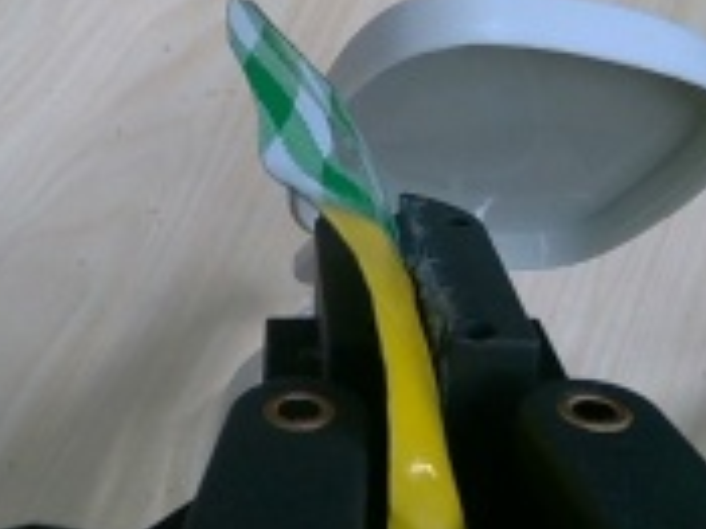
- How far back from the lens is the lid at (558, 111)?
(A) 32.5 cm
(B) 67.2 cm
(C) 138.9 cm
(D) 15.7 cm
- D
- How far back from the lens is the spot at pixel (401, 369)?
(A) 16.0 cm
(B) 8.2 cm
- B
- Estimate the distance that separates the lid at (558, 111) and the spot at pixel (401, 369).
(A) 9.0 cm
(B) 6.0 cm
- A
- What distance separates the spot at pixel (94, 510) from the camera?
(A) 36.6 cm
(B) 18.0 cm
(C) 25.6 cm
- C
